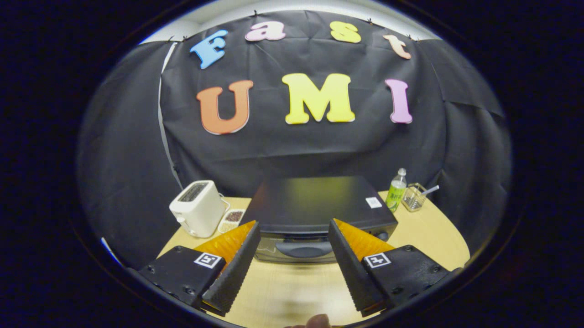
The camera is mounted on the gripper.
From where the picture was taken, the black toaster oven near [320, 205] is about 32cm away.
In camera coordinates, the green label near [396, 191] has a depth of 43cm.
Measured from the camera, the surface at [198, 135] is 68cm away.
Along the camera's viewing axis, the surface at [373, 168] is 78cm out.
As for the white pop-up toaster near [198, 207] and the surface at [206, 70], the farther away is the surface at [206, 70].
